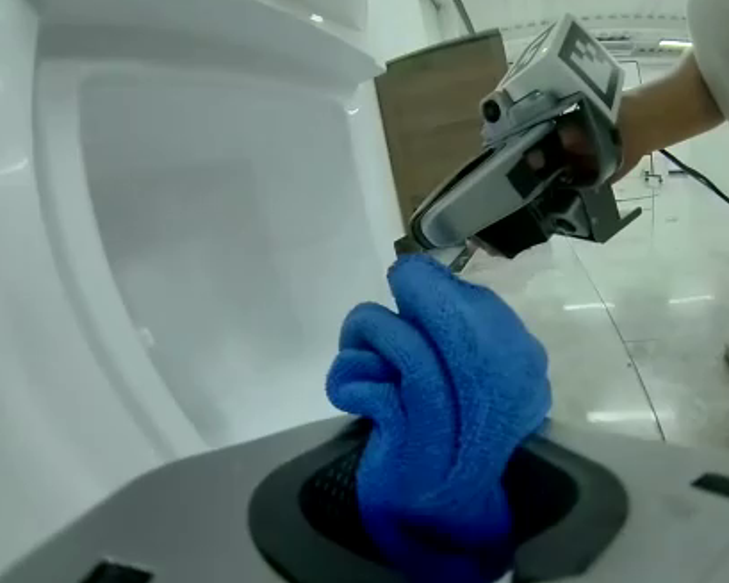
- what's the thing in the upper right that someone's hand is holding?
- it's a handheld gripper device with a black and white marker on it.
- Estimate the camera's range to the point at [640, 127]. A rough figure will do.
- ~12 centimetres
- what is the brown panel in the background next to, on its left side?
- a big glossy white surface
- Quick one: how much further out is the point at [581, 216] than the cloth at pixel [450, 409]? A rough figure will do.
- ~7 centimetres
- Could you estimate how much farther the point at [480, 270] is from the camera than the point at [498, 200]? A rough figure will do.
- ~57 centimetres
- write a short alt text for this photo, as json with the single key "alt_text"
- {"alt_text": "a wrist camera view of a bunched blue cloth in front of a white surface, with a hand holding a gripper device nearby"}
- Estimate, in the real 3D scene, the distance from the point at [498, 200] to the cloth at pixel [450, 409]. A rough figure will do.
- ~11 centimetres
